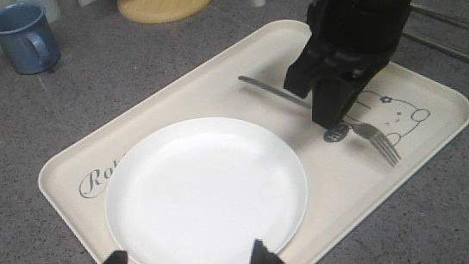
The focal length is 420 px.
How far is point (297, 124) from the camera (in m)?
0.443
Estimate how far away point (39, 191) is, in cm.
43.6
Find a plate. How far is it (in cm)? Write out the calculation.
Position in the image: (209, 185)
Endpoints: (105, 199), (306, 199)
Size in the image = 306 - 105 = 201 px
Real size ≈ 18.2 cm
Distance = focal length × real size / size in the image = 420 × 18.2 / 201 = 38.0 cm
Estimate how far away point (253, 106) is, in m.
0.470
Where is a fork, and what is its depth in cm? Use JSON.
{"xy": [370, 133], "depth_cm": 39.8}
